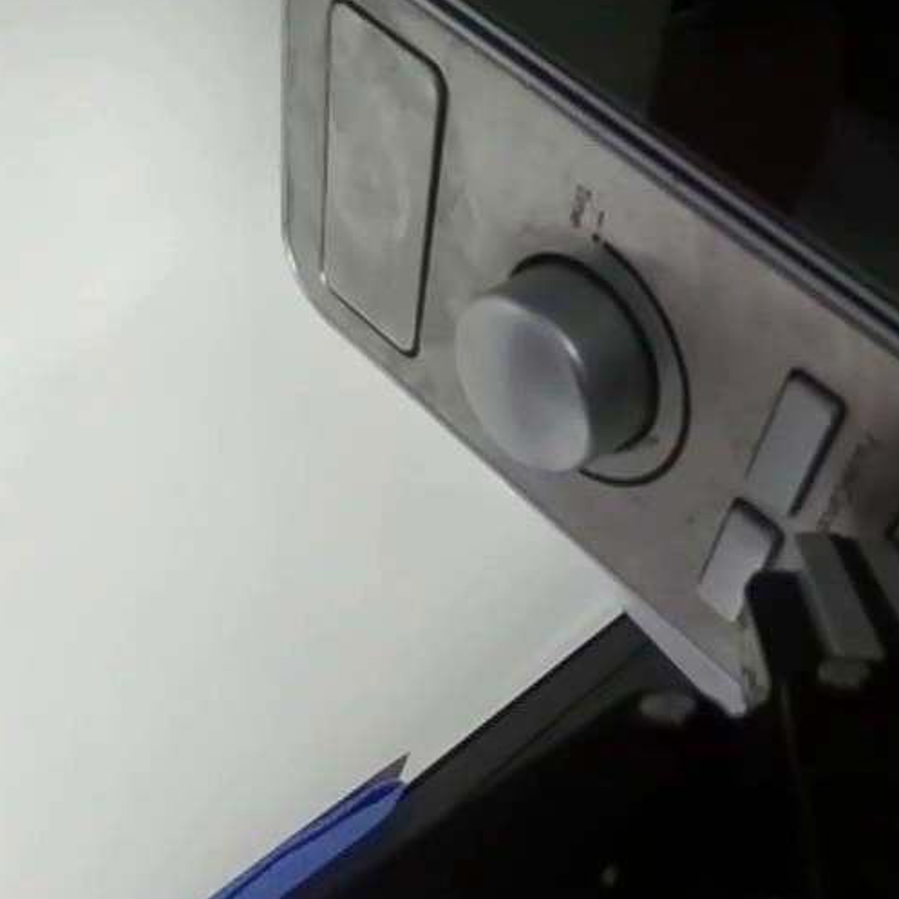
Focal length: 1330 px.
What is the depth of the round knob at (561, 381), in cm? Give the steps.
Real size ≈ 3.0 cm
Edge pixels: (506, 280), (603, 456)
Apparent size = √((603 - 506)² + (456 - 280)²) = 201 px
Depth = focal length · real size / apparent size = 1330 · 3.0 / 201 = 19.9 cm
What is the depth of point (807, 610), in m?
0.155
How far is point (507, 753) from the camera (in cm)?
60.8
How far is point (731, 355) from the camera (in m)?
0.182
